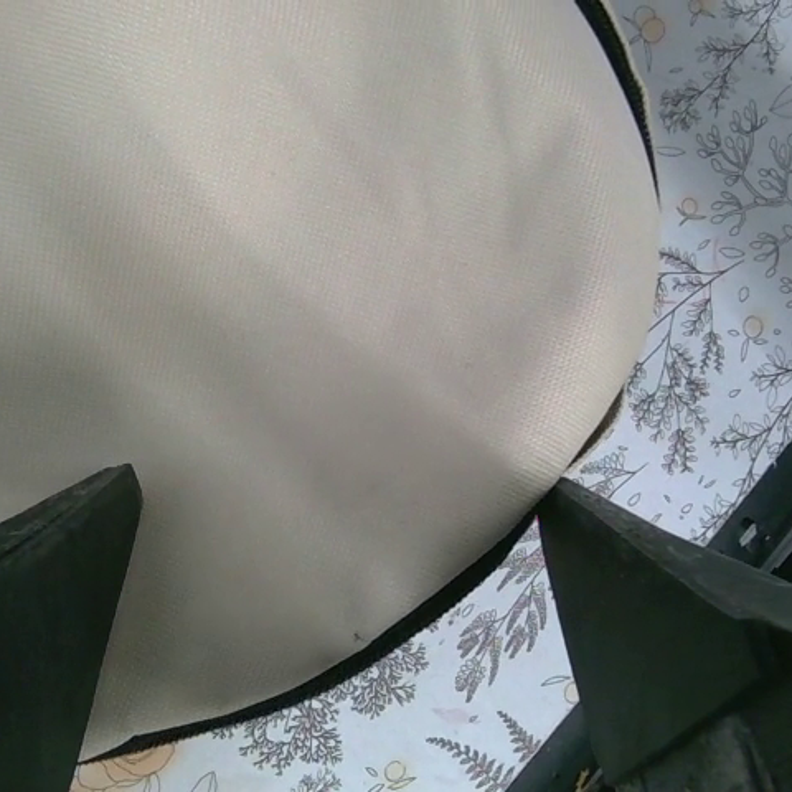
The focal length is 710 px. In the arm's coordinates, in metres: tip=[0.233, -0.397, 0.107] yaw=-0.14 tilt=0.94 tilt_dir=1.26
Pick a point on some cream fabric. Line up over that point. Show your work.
Cream fabric: pixel (223, 243)
Going straight down, the gripper lands at: (327, 491)
Gap right in the picture ≈ -0.023 m
Gap up in the picture ≈ 0.053 m
Picture right, in the arm's axes = (cos(yaw), sin(yaw)) = (cos(-0.14), sin(-0.14)) = (0.990, -0.140)
Picture up, in the arm's axes = (-sin(yaw), cos(yaw)) = (0.140, 0.990)
Move = gap right × picture right + gap up × picture up = -0.023 × (0.990, -0.140) + 0.053 × (0.140, 0.990) = (-0.015, 0.056) m
New position = tip + move = (0.233, -0.397) + (-0.015, 0.056) = (0.218, -0.341) m
Distance to move = √((-0.015)² + 0.056²) = 0.058 m
Lined up to begin with (within 0.02 m)? 0.058 ≥ 0.02, so no
